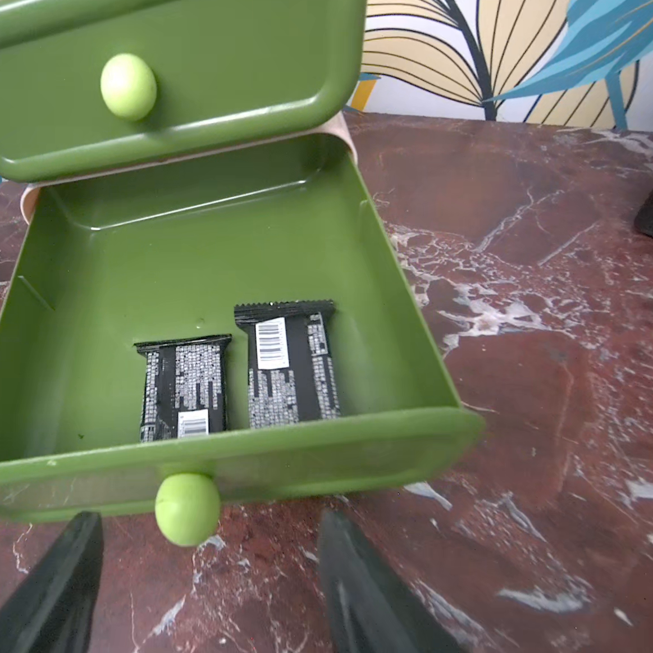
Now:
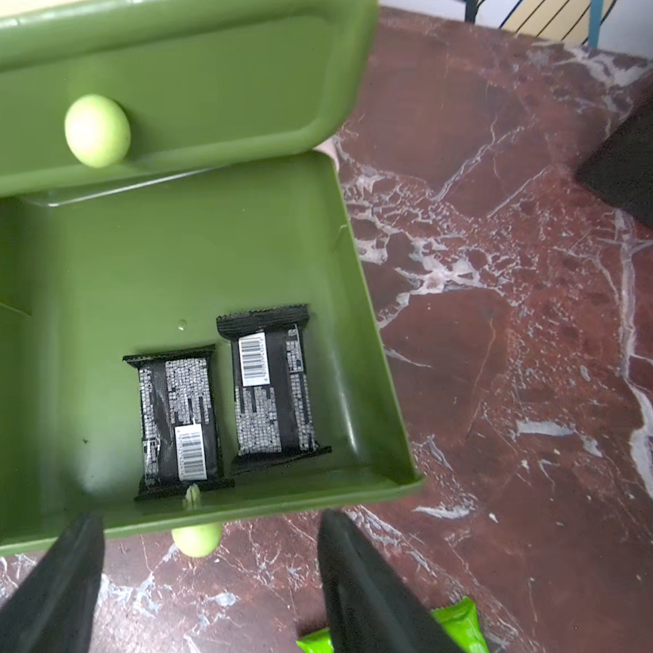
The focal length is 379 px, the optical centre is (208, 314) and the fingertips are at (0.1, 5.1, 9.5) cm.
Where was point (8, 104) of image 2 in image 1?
[58, 68]
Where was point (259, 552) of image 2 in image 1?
[280, 635]
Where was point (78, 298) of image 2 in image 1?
[101, 300]
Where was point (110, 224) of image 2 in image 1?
[143, 241]
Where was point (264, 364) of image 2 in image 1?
[283, 347]
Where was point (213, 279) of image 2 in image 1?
[233, 279]
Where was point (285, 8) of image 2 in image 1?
out of view
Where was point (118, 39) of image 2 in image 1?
out of view
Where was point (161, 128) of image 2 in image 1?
[184, 95]
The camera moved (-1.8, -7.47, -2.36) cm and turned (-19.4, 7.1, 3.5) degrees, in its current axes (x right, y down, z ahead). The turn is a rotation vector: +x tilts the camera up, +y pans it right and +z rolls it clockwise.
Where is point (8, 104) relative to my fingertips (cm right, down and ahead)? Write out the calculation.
In image 1: (58, 68)
Lens distortion: small
With the camera's turn undone = (58, 68) rotated by (19.4, -7.1, -3.5) degrees = (-100, -195)
Parallax in y = -195 - 104 = -299 px
Pixels from centre = -195 - 314 = -509 px
Depth = (focal length * move down - pixels from centre * move ahead) / parallax = (379 * (-7.47) - (-509) * (-2.36)) / (-299) = (-2831.13 - 1201.24) / (-299) = -4032.37 / (-299) = 13.5 cm
Right of the camera ≈ -7.1 cm
Down from the camera ≈ -7.0 cm
Offset = (right, down, depth) - fingertips = (-7.1, -7.0, 13.5) - (0.1, 5.1, 9.5) = (-7.2, -12.1, 4.0) cm
Between the fingers? no
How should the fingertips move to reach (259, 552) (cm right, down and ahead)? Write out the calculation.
In image 1: (280, 635)
Lens distortion: small
With the camera's turn undone = (280, 635) rotated by (19.4, -7.1, -3.5) degrees = (235, 453)
Parallax in y = 453 - 552 = -99 px
Pixels from centre = 453 - 314 = 139 px
Depth = (focal length * move down - pixels from centre * move ahead) / parallax = (379 * (-7.47) - 139 * (-2.36)) / (-99) = (-2831.13 - (-328.04)) / (-99) = -2503.09 / (-99) = 25.3 cm
Right of the camera ≈ 3.5 cm
Down from the camera ≈ 14.9 cm
Offset = (right, down, depth) - fingertips = (3.5, 14.9, 25.3) - (0.1, 5.1, 9.5) = (3.4, 9.8, 15.8) cm
Between the fingers? no
